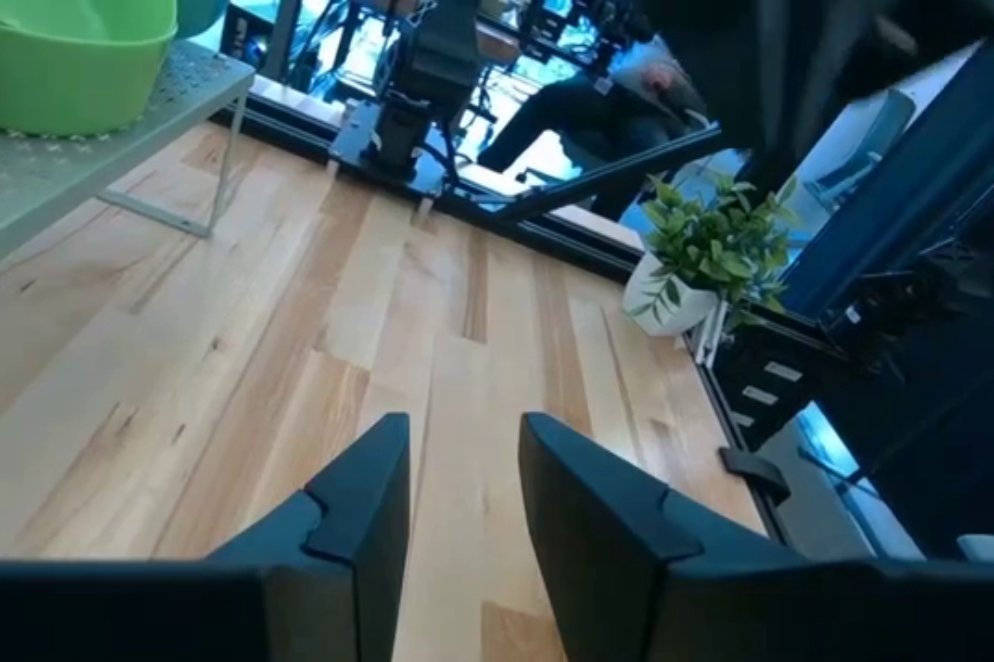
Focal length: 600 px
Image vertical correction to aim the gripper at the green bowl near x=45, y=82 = up
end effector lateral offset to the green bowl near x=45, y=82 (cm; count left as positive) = +15.2
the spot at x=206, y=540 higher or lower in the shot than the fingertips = lower
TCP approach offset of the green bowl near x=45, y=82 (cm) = 15.0
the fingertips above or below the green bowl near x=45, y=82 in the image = below
